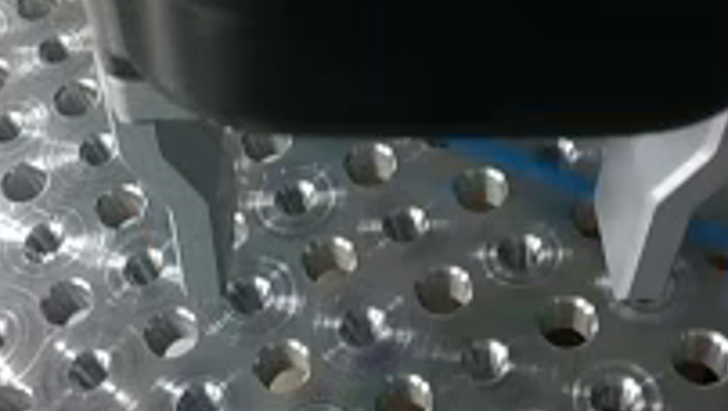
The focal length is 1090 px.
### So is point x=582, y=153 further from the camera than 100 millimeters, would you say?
yes

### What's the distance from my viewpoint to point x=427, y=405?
167 millimeters

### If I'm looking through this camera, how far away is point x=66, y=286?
188 millimeters

